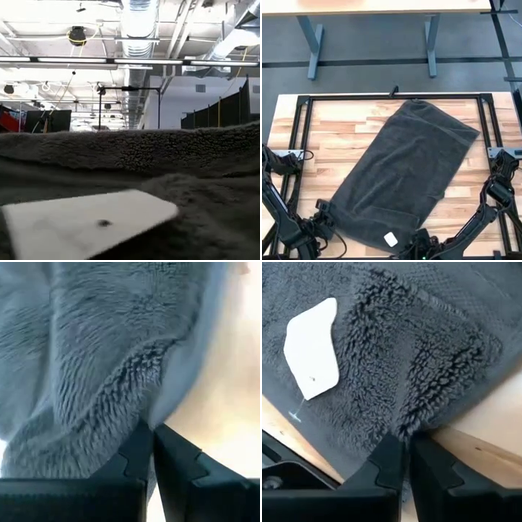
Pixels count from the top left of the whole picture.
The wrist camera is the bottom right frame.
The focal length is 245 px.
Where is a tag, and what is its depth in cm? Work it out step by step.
Pixel: (313, 348)
Edge pixels: (310, 308), (312, 398)
Span in pixels = √((312 - 310)² + (398 - 308)²) = 90 px
True span ≈ 5.1 cm
Depth = focal length · true span / span in pixels = 245 · 5.1 / 90 = 13.9 cm
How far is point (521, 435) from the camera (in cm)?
8.5
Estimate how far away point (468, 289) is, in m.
0.094
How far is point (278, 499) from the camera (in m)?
0.034
